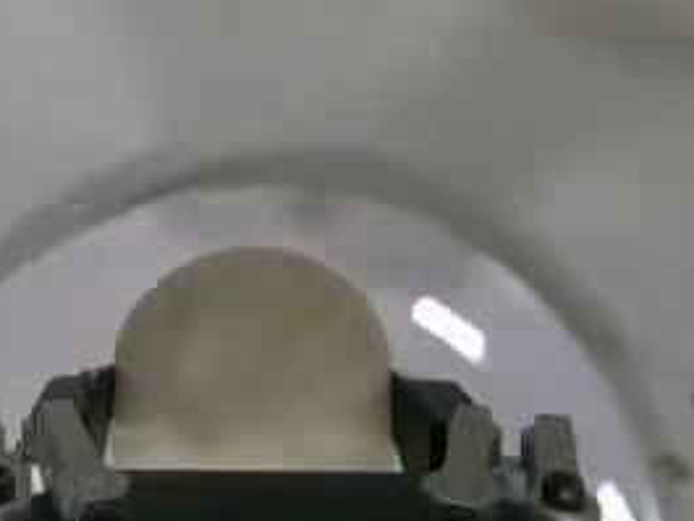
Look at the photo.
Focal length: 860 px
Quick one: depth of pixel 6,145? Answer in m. The camera is 0.342m from pixel 6,145.
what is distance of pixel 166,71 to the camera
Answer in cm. Its depth is about 35.6cm.
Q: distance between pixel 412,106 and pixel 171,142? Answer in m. Roughly 0.106m.
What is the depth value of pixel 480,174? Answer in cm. I'd estimate 38.3cm.
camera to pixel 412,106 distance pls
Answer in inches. The camera is 14.9in from pixel 412,106.
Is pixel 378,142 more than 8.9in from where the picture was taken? Yes
